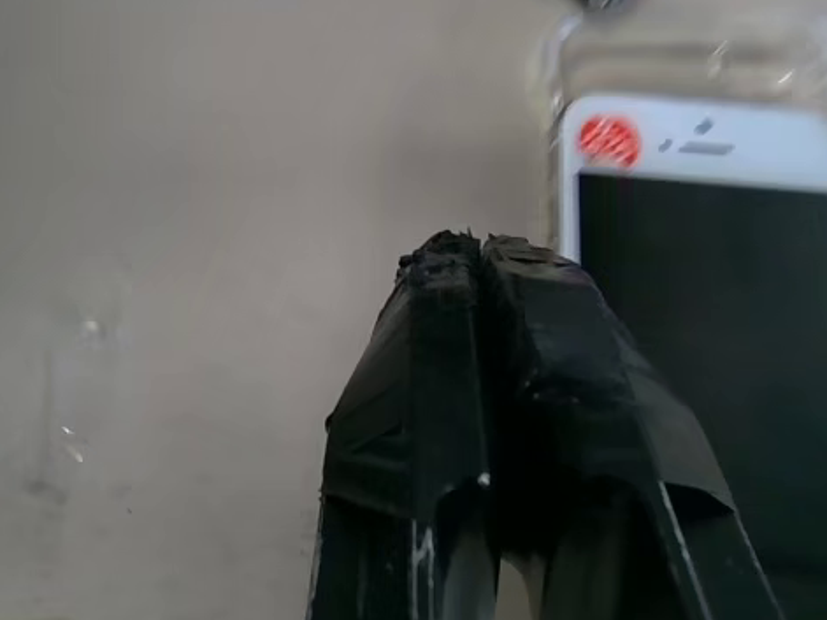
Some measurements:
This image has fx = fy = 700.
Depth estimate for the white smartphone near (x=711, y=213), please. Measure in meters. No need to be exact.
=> Somewhere near 0.13 m.
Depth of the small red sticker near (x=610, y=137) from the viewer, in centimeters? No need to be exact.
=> 13 cm.
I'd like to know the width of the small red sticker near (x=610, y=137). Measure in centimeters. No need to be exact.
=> 1 cm or so.
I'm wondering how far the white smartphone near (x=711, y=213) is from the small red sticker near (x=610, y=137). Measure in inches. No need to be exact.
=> The distance is about 1 in.
